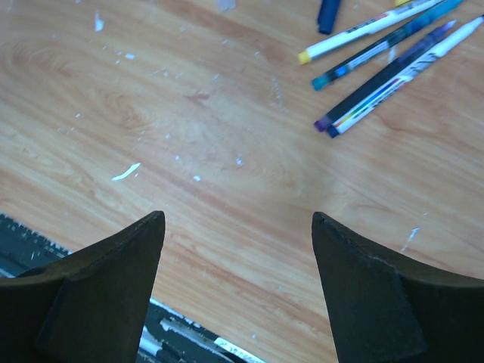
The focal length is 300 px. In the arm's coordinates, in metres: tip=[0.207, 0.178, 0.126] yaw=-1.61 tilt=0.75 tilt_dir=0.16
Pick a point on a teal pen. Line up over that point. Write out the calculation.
Teal pen: pixel (386, 41)
Going straight down, the gripper lands at: (255, 184)
Gap right in the image ≈ 0.099 m
Gap up in the image ≈ 0.111 m
Image right, in the arm's axes = (cos(yaw), sin(yaw)) = (cos(-1.61), sin(-1.61)) = (-0.039, -0.999)
Image up, in the arm's axes = (-sin(yaw), cos(yaw)) = (0.999, -0.039)
Move = gap right × image right + gap up × image up = 0.099 × (-0.039, -0.999) + 0.111 × (0.999, -0.039) = (0.107, -0.103) m
Goal = tip + move = (0.207, 0.178) + (0.107, -0.103) = (0.314, 0.075) m
Distance to move = √(0.107² + (-0.103)²) = 0.149 m
Lined up to begin with (within 0.02 m)? 0.149 ≥ 0.02, so no
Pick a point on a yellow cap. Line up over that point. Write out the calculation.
Yellow cap: pixel (305, 58)
Going straight down, the gripper lands at: (255, 184)
Gap right in the image ≈ 0.040 m
Gap up in the image ≈ 0.102 m
Image right, in the arm's axes = (cos(yaw), sin(yaw)) = (cos(-1.61), sin(-1.61)) = (-0.039, -0.999)
Image up, in the arm's axes = (-sin(yaw), cos(yaw)) = (0.999, -0.039)
Move = gap right × image right + gap up × image up = 0.040 × (-0.039, -0.999) + 0.102 × (0.999, -0.039) = (0.100, -0.044) m
Goal = tip + move = (0.207, 0.178) + (0.100, -0.044) = (0.307, 0.134) m
Distance to move = √(0.100² + (-0.044)²) = 0.109 m
Lined up to begin with (within 0.02 m)? 0.109 ≥ 0.02, so no
